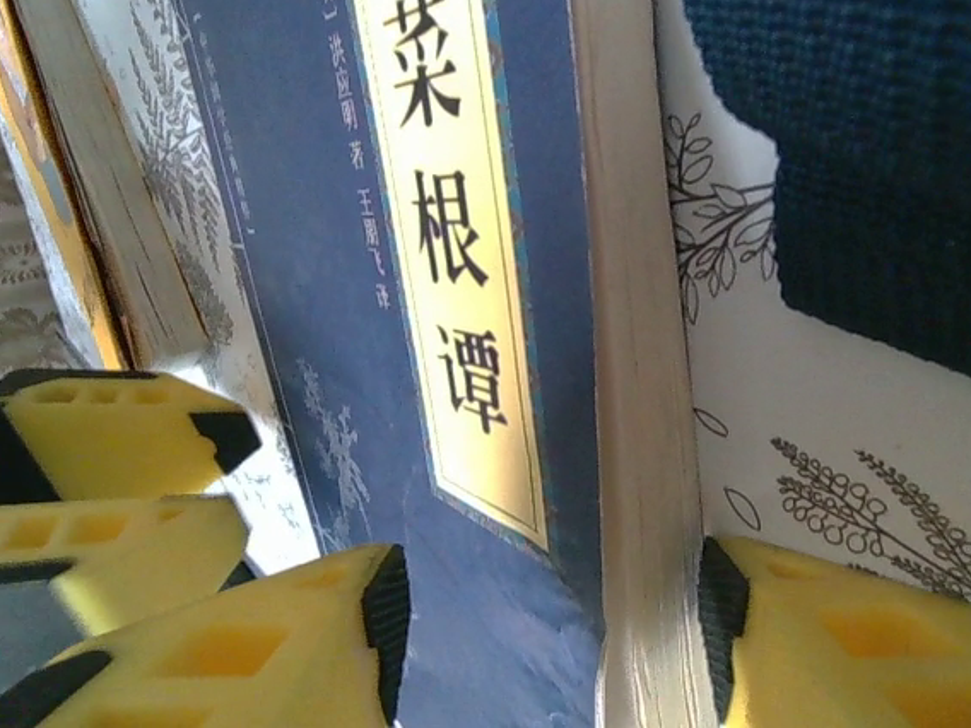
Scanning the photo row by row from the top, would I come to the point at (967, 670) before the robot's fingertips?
no
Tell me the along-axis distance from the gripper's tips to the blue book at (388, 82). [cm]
3 cm
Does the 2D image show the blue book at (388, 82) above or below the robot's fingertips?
above
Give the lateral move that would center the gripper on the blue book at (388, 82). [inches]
left: 1 in
